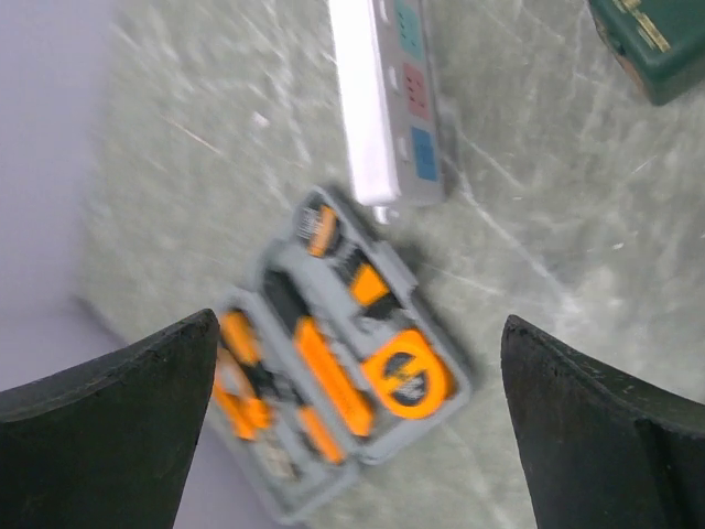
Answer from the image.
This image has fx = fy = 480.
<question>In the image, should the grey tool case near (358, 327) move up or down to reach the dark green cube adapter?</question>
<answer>up</answer>
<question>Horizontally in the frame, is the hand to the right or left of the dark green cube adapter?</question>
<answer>left</answer>
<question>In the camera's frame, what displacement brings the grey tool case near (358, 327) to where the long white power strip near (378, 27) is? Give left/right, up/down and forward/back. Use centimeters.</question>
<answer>1.6 to the right / 18.8 up / 10.1 back</answer>
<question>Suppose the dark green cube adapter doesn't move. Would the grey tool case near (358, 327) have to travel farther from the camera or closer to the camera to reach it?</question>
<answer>closer</answer>
